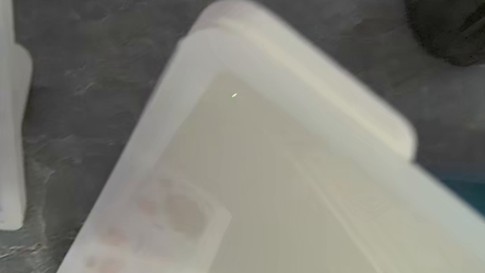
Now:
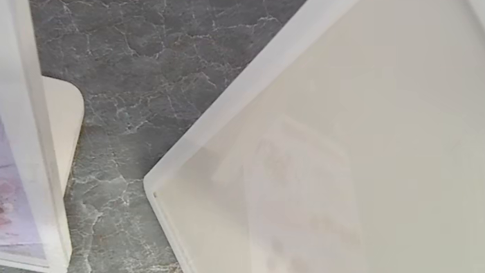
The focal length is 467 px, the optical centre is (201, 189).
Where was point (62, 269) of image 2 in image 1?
[17, 224]
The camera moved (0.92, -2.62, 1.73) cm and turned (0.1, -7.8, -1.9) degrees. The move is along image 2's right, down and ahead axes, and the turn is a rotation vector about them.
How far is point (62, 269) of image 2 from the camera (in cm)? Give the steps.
In image 1: (17, 224)
Lens distortion: small, but non-square pixels can throw off triangulation
Depth by eye ≈ 25.9 cm
